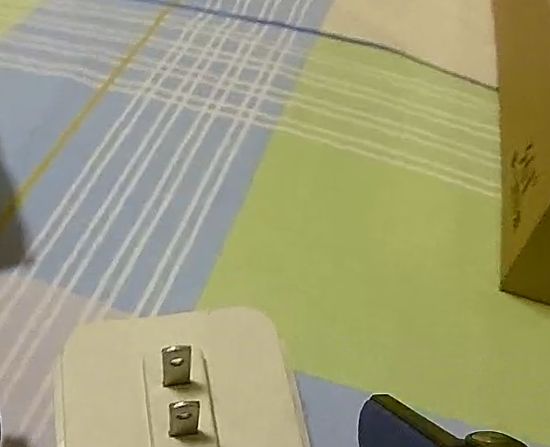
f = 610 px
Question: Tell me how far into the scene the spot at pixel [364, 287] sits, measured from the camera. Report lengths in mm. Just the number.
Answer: 201

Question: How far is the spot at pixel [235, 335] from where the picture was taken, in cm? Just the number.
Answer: 13.4

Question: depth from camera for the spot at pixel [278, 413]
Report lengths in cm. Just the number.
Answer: 12.4

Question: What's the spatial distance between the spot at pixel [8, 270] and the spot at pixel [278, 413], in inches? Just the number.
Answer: 4.4

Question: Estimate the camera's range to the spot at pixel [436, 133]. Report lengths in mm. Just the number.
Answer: 255

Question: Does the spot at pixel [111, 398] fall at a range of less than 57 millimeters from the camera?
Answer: No.

